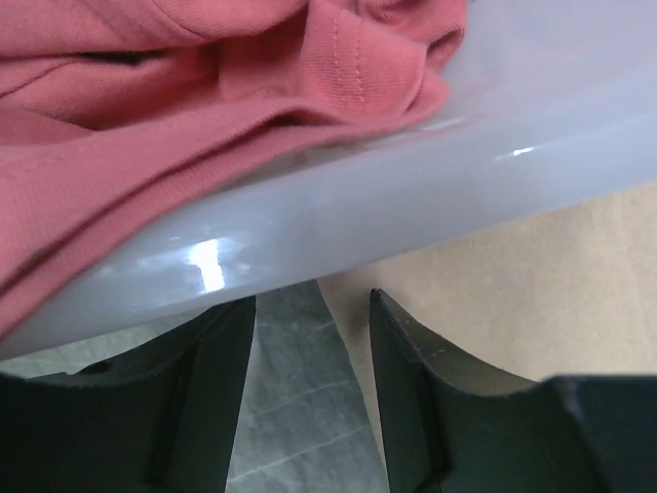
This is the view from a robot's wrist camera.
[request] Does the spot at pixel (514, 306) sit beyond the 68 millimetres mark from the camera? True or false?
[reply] true
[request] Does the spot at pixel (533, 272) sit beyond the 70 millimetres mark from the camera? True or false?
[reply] true
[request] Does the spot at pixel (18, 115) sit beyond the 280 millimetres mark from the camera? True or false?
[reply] false
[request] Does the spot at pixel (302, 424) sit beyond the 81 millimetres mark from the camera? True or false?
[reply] true
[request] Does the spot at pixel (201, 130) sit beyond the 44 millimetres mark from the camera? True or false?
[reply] true
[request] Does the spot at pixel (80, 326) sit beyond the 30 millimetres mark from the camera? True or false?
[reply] true
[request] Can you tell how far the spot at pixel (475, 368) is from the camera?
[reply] I'd estimate 79 millimetres.
